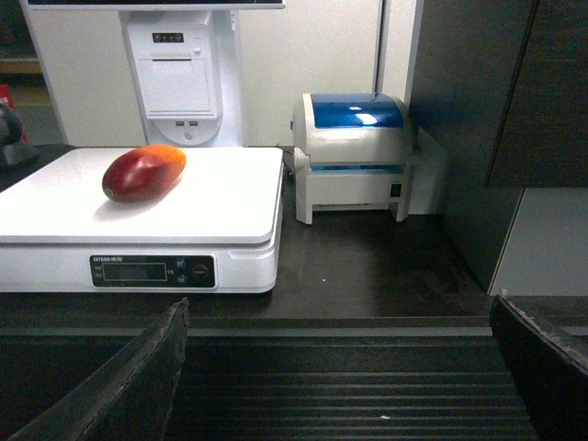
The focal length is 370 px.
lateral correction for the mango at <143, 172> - left
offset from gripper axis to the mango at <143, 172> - left 0.19 metres and down 0.08 metres
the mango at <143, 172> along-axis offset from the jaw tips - 0.30 metres
